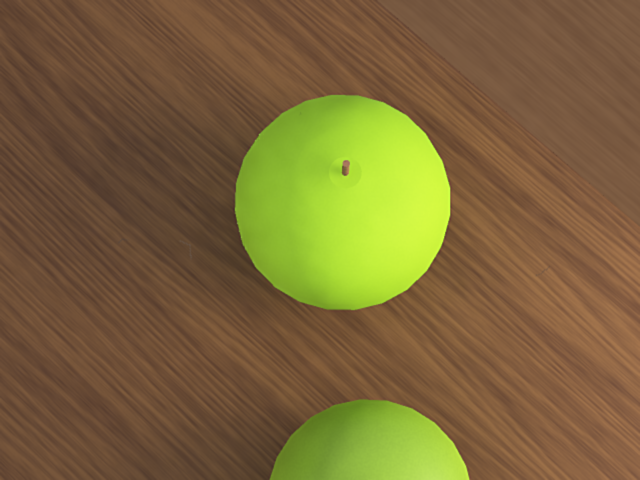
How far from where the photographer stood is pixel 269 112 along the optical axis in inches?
22.41

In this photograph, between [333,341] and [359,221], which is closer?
[359,221]

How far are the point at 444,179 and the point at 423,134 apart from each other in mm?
18

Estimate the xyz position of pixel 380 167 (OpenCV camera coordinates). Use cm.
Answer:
(2.1, -2.5, 48.9)

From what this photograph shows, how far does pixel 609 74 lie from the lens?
1.225 metres

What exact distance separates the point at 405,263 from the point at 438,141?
0.086 m

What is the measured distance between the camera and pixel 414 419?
0.487 meters

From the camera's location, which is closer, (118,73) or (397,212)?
(397,212)

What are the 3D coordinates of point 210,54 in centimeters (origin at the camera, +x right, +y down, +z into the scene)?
(-4.4, -7.5, 57.5)

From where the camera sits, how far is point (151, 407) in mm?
538

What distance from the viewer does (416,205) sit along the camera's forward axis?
19.40 inches

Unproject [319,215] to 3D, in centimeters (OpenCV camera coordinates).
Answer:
(0.0, -0.8, 48.5)

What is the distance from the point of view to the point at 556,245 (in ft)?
1.825

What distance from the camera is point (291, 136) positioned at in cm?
49.7

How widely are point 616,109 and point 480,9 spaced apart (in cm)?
14.6

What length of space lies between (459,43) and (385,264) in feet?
2.511

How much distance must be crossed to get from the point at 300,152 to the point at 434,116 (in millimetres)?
96

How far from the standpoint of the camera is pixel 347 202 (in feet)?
1.592

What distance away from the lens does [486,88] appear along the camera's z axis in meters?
1.220

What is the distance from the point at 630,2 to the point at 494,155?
728 mm
